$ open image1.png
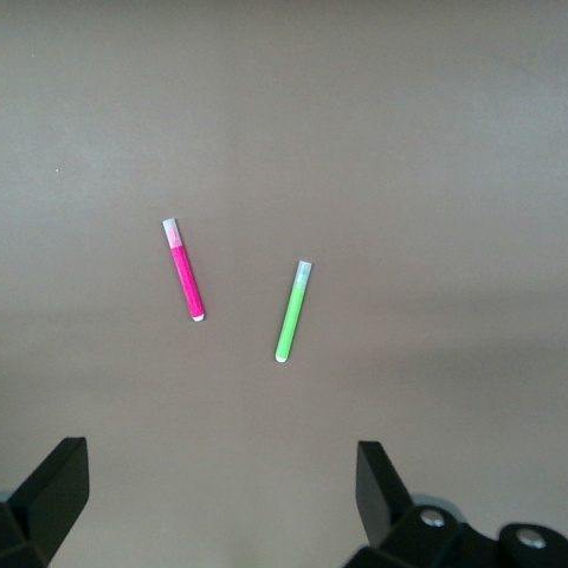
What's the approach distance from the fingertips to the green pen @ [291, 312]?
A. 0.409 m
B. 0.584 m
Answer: A. 0.409 m
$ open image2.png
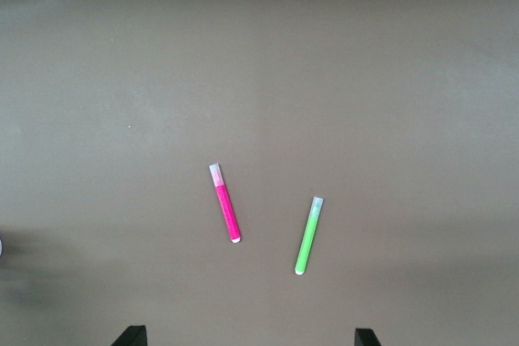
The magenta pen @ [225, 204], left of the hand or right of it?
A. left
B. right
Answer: A. left
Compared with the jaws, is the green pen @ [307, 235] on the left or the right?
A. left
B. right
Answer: B. right
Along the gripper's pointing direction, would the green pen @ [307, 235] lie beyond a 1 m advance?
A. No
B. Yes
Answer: A. No
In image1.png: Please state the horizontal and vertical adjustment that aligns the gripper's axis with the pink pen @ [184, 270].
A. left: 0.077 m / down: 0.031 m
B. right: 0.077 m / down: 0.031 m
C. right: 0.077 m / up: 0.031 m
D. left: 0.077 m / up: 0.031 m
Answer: D. left: 0.077 m / up: 0.031 m
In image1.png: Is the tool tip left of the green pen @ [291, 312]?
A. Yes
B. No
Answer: A. Yes
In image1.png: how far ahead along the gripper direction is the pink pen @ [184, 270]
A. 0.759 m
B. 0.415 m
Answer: B. 0.415 m
